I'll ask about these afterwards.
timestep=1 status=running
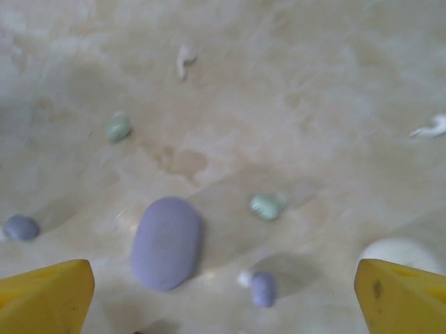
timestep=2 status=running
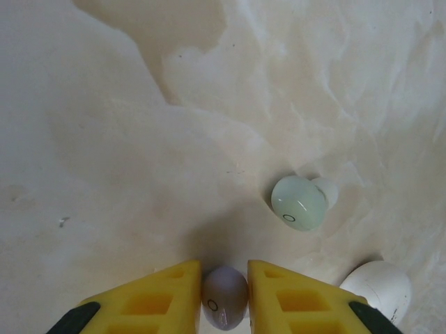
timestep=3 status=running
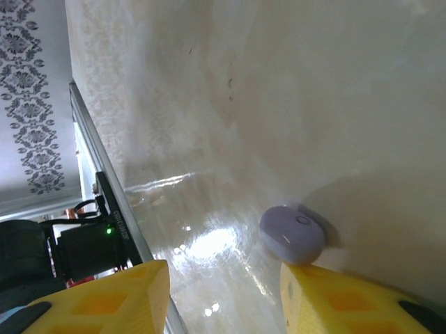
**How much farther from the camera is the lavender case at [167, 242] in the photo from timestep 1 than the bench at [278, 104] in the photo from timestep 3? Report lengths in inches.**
3.4

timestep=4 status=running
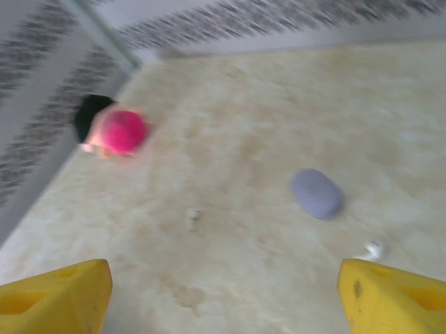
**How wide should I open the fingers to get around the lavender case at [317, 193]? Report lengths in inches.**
1.7

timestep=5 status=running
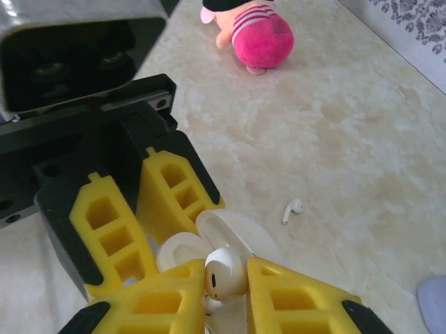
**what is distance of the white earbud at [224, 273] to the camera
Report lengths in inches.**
3.2

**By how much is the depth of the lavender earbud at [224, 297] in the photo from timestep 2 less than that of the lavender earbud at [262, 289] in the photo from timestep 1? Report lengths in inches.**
3.3

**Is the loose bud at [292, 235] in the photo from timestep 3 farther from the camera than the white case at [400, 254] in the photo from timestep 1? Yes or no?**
no

